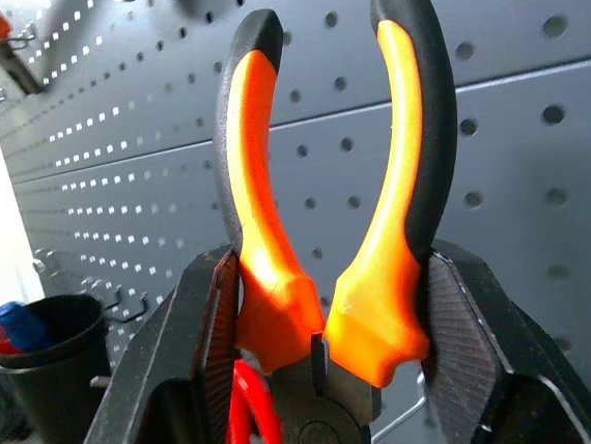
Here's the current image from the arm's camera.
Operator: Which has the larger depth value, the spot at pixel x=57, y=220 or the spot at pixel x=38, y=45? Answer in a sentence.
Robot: Of the pair the spot at pixel x=57, y=220 and the spot at pixel x=38, y=45, the one farther out is the spot at pixel x=57, y=220.
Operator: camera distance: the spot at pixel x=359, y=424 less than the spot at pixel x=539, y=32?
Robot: Yep
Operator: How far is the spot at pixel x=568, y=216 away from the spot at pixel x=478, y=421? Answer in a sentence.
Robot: The estimated distance from the spot at pixel x=478, y=421 to the spot at pixel x=568, y=216 is 89 millimetres.
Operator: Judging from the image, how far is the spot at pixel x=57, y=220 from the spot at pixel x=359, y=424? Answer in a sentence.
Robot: The Euclidean distance from the spot at pixel x=57, y=220 to the spot at pixel x=359, y=424 measures 432 millimetres.
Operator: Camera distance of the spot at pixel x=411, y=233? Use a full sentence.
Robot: The distance between the camera and the spot at pixel x=411, y=233 comes out to 79 millimetres.
